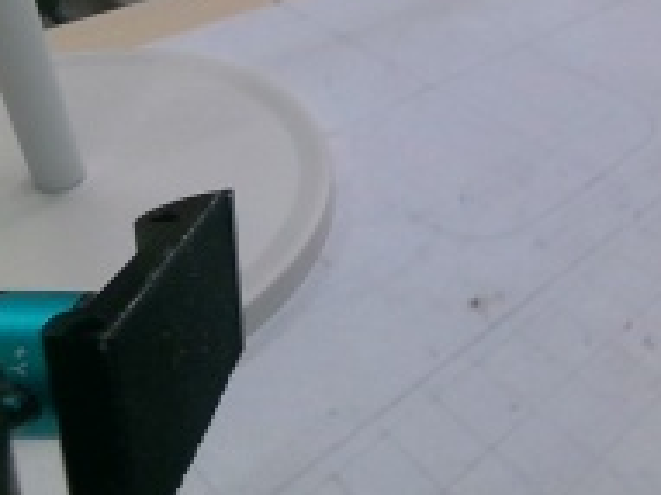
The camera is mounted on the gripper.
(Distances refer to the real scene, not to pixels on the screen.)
**Question:** Could you work out the distance between pixel [648, 81] and pixel [147, 361]? Roughly is fine.
**Answer:** 14 inches.

**Question:** What's the extra depth of pixel [648, 81] beyond pixel [652, 306]? Roughly is fine.
**Answer:** 5 inches.

**Question:** how far behind pixel [147, 361], depth-wise, is pixel [320, 351]? Roughly is fine.
**Answer:** 7 inches.

**Question:** How far does pixel [652, 306] sit from pixel [524, 244]? Roughly is fine.
**Answer:** 2 inches.

**Question:** what depth is pixel [524, 244] at
Roughly is fine.
**Answer:** 11 inches.

**Question:** How far away from the viewer does pixel [659, 157] sit? Roughly is fine.
**Answer:** 13 inches.

**Question:** What's the distance from my viewpoint to pixel [652, 32]? Roughly is fine.
**Answer:** 16 inches.

